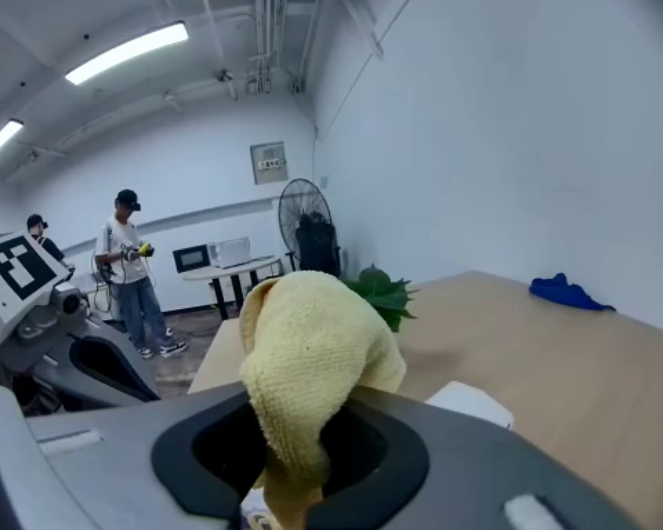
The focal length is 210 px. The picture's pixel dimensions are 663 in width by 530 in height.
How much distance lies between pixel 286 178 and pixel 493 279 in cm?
274.0

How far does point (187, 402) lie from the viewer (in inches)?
2.21

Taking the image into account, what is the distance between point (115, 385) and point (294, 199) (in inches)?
102.32

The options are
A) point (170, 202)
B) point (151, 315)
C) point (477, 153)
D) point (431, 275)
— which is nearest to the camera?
point (477, 153)

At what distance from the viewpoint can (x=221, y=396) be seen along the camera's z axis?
0.218 feet

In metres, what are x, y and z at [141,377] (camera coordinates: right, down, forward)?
(-0.158, 0.095, 0.118)

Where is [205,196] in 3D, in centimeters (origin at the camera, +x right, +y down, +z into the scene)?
(-171.3, -97.8, 250.0)

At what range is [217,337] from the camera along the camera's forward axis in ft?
1.593

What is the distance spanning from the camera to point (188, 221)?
2.493 metres

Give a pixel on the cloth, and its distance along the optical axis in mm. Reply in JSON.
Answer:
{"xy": [304, 344], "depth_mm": 68}

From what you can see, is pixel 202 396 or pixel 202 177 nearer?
pixel 202 396

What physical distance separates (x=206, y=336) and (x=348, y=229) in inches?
77.91

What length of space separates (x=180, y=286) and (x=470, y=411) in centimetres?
335.7

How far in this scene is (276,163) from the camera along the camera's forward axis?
2733 millimetres

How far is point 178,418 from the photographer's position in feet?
0.151

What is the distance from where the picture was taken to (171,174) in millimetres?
2305

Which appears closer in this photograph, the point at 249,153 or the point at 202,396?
the point at 202,396

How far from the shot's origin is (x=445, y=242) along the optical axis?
101.6 cm
